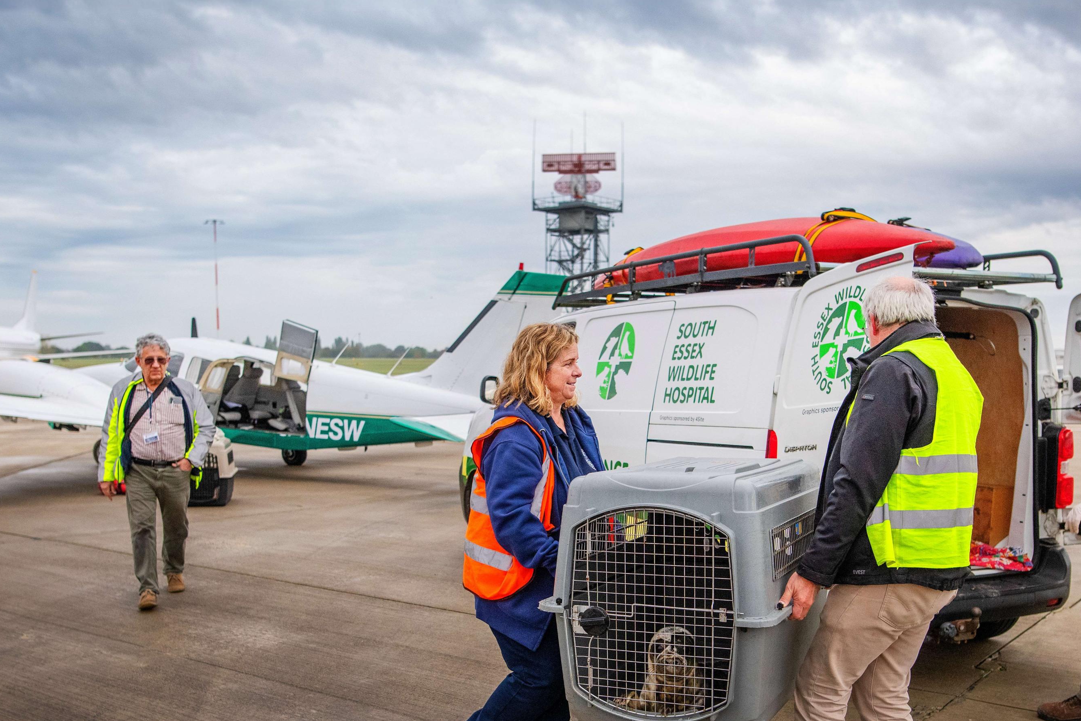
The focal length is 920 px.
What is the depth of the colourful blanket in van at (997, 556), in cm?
461.7
